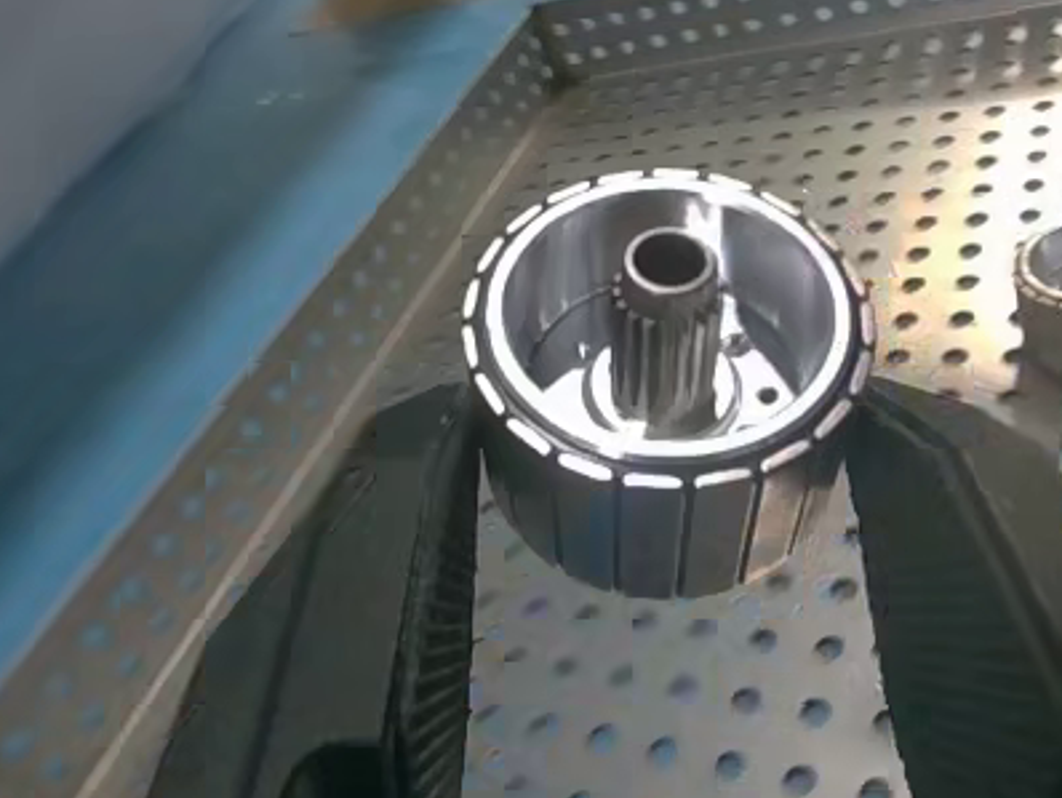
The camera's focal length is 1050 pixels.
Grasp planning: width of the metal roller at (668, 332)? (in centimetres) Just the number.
3.7
